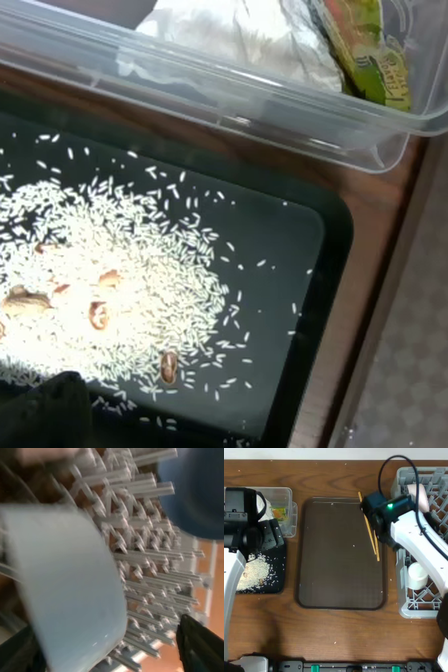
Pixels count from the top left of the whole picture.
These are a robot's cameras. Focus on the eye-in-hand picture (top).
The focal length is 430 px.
> Quick one: lateral offset from the jaws to the black tray @ x=330, y=260, in millimetres?
right by 38 millimeters
> How far are the gripper fingertips from the crumpled tissue @ x=230, y=40, in millimetres?
about 232 millimeters
> Would the gripper still be short of the black tray @ x=330, y=260 after advancing 300 millimeters in the direction it points?
no
> can u tell if the yellow-green wrapper @ x=370, y=46 is left or right of gripper
right
> What's the approach-axis offset to the yellow-green wrapper @ x=370, y=46 from the fingertips, in millimetres?
about 181 millimeters
